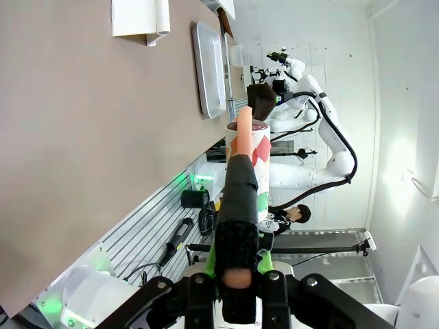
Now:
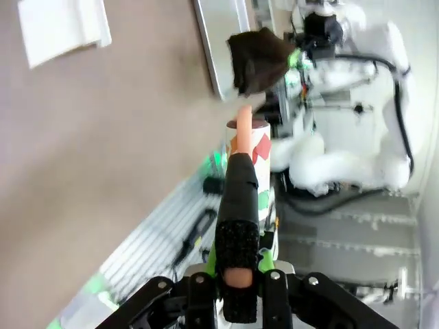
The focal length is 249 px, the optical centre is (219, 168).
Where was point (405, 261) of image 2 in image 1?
[361, 286]
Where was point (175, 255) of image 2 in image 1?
[160, 256]
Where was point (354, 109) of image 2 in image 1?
[298, 154]
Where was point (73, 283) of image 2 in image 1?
[106, 223]
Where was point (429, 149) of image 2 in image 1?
[370, 186]
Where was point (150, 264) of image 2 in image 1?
[140, 258]
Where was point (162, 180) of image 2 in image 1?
[169, 161]
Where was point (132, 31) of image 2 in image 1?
[160, 43]
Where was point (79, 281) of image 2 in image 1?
[110, 223]
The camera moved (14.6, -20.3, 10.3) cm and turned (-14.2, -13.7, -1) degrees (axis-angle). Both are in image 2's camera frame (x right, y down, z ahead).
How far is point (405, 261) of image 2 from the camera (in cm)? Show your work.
Same point in image 1: (361, 286)
Lens distortion: too large to triangulate
Depth ≈ 260.1 cm
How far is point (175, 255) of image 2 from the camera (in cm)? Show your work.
Same point in image 1: (160, 256)
Lens distortion: too large to triangulate
Depth ≈ 80.2 cm
